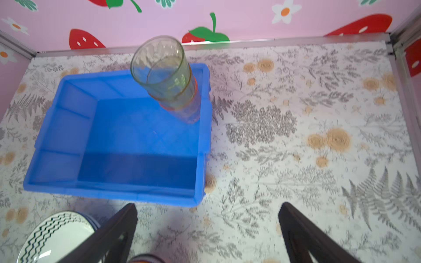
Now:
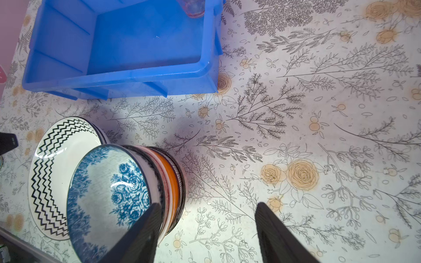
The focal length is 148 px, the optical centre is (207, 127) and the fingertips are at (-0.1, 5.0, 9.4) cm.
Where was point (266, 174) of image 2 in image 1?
out of view
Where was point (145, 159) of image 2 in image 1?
out of view
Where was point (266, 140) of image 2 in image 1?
[244, 239]
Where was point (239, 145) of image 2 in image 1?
[223, 241]
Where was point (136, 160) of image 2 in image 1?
out of view
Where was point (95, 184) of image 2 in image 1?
out of view
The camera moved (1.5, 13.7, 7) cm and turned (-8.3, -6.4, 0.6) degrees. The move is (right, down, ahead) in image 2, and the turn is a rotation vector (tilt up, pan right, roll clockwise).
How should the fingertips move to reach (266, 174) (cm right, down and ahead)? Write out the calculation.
In image 1: out of view, so can't triangulate
Depth by eye ≈ 22.0 cm
Right of the camera ≈ 8.6 cm
Down from the camera ≈ 6.4 cm
From the fingertips = (right, down, depth) − fingertips = (8.6, 6.4, 22.0) − (-0.1, 5.0, 9.4) = (8.7, 1.4, 12.6) cm
Between the fingers? no
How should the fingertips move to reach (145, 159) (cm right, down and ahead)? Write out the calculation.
In image 1: out of view, so can't triangulate
Depth by eye ≈ 15.9 cm
Right of the camera ≈ -6.8 cm
Down from the camera ≈ 3.1 cm
From the fingertips = (right, down, depth) − fingertips = (-6.8, 3.1, 15.9) − (-0.1, 5.0, 9.4) = (-6.7, -1.9, 6.5) cm
Between the fingers? no
